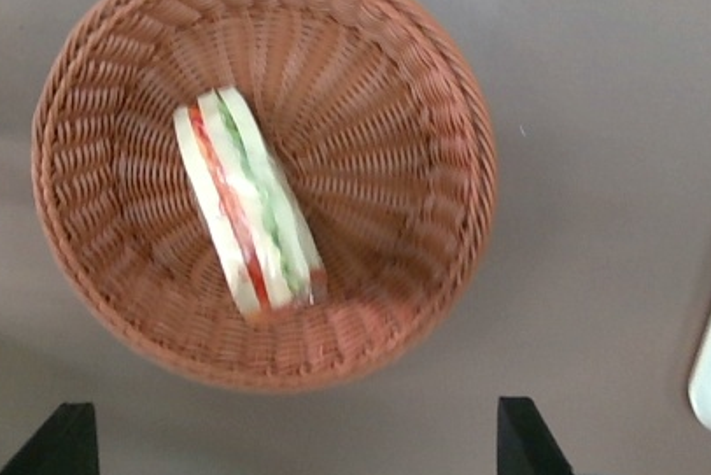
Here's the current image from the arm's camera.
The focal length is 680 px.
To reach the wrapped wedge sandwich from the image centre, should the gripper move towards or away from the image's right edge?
away from

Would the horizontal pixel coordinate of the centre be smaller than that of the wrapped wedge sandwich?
no

